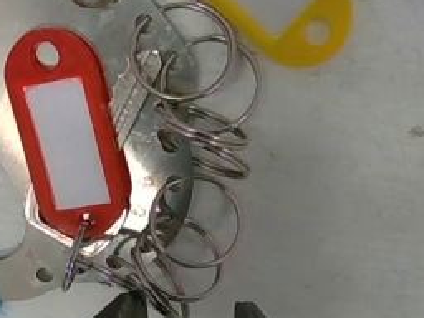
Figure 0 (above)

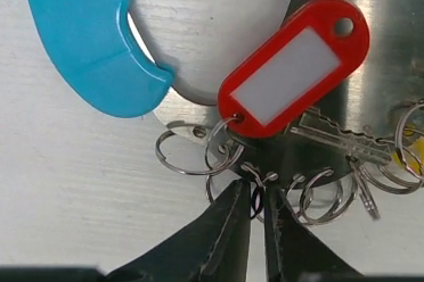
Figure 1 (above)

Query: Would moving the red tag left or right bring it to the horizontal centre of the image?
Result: left
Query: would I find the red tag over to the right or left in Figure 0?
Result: left
